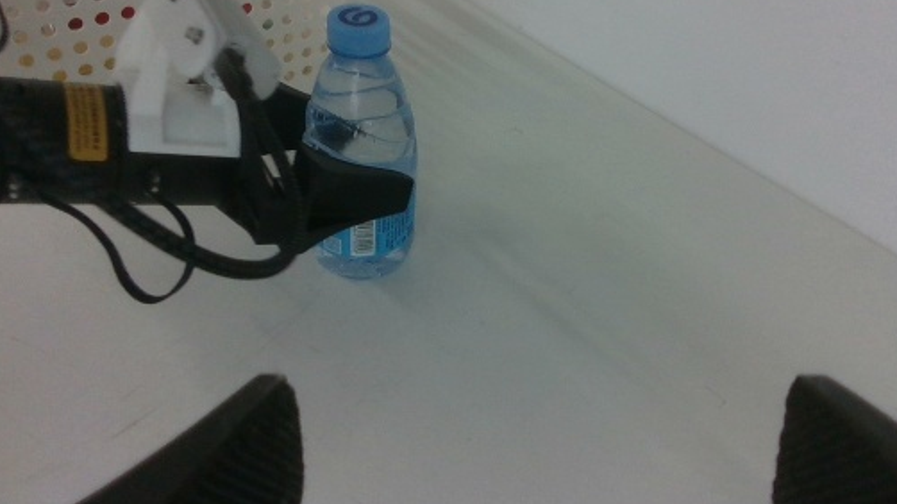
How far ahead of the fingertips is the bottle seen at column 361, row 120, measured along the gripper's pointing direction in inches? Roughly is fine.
Around 12 inches to go.
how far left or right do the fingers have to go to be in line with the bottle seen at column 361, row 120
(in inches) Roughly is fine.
Just about 3 inches to the left.
